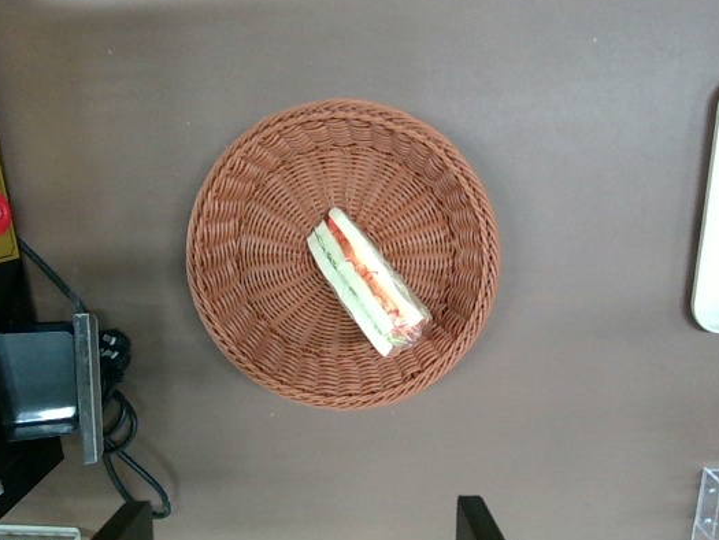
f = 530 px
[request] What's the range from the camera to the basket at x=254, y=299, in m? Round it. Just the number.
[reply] 0.55
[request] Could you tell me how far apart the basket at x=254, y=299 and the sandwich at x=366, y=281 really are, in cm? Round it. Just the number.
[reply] 15
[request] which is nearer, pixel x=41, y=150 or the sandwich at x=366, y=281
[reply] sandwich at x=366, y=281
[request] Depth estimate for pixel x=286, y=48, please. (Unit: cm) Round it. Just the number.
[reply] 52
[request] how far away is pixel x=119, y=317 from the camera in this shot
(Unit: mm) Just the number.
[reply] 576
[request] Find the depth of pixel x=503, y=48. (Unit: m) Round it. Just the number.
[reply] 0.51
